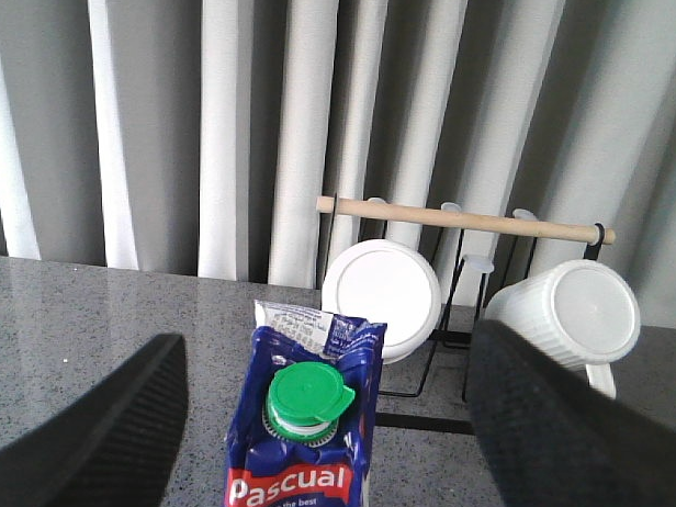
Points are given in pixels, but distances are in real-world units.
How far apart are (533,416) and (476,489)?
0.387 meters

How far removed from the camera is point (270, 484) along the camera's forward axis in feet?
0.706

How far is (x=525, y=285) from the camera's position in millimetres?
426

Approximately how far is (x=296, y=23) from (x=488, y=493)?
1.443ft

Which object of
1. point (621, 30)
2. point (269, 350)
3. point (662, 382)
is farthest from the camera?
point (662, 382)

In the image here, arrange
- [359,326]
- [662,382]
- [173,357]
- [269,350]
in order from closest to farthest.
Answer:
[173,357]
[269,350]
[359,326]
[662,382]

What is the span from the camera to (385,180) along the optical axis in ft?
1.956

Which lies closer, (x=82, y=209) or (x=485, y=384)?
(x=485, y=384)

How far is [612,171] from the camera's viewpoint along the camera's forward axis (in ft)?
1.794

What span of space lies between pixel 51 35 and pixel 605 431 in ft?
1.987

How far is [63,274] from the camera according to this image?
2.045ft

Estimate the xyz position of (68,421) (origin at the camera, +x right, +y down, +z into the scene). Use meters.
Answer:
(-0.038, 0.024, 0.079)

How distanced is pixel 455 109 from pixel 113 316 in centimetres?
41.9

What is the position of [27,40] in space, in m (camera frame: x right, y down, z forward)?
(-0.301, -0.207, 0.518)

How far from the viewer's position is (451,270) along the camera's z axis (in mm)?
634

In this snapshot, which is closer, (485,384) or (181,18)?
(485,384)

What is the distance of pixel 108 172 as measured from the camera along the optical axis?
0.577 m

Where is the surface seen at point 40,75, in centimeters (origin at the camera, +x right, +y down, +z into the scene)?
(-30.0, -18.0, 54.0)

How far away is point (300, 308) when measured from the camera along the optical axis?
25.9 cm

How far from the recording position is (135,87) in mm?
535

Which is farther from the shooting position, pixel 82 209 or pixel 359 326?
pixel 82 209

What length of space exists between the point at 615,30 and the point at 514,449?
0.527 metres

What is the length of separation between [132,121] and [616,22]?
481mm
